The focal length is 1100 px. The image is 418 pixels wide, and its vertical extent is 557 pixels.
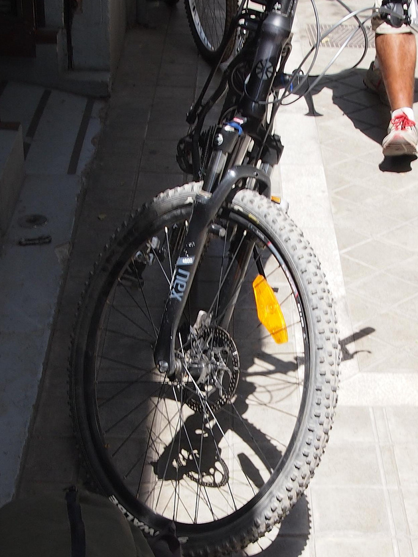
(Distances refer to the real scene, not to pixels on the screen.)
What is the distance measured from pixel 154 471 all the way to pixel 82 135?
2536 millimetres

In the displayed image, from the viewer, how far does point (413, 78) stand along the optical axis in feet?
18.3

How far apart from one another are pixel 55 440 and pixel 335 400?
100 centimetres

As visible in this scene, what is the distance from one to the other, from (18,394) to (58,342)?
36cm

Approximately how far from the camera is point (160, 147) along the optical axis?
17.8ft

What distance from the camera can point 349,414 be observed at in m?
3.56

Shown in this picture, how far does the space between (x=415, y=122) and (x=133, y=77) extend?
1.68 meters

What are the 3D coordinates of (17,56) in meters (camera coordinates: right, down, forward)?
(-0.98, -1.14, 5.82)

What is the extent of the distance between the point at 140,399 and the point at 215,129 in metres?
0.93

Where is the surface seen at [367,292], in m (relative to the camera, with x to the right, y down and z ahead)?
(0.62, 0.06, 4.28)

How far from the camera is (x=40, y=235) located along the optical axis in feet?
14.7

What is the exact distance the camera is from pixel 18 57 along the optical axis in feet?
19.1

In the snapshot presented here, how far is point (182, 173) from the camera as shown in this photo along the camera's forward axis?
510 cm

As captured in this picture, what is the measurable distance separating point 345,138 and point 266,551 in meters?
3.13

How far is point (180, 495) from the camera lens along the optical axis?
3202mm

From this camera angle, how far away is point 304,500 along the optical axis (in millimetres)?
3195

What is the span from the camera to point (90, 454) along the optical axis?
3.03 m

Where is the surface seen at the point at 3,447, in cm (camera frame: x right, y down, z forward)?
(-61, 50, 329)
